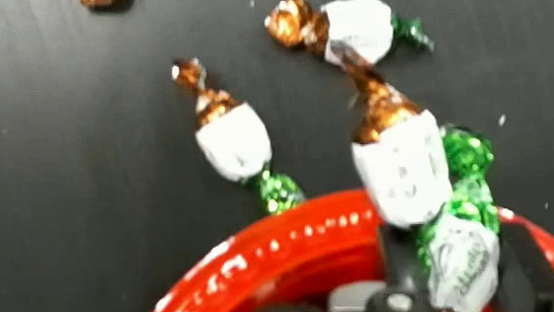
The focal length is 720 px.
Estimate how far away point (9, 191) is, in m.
0.24
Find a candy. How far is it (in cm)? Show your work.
Pixel: (355, 21)
Opposite edges: (266, 29), (423, 31)
Apparent span = √((423 − 266)² + (31 − 29)²) = 157 px
Actual span ≈ 5.3 cm
Depth = focal length × actual span / apparent span = 720 × 5.3 / 157 = 24.3 cm
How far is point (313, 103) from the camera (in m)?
0.25
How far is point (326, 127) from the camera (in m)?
0.25
